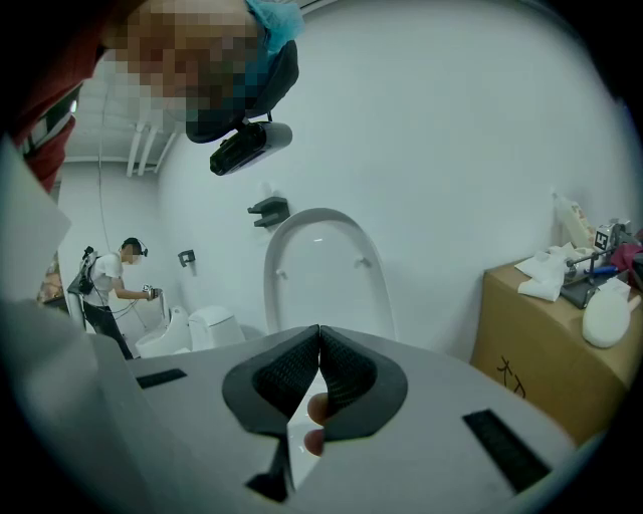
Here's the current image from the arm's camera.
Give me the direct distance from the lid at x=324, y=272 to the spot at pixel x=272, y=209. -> 42.0 cm
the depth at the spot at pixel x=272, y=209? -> 66.8 cm
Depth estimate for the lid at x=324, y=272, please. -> 43.5 cm
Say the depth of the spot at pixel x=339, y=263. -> 41.8 cm
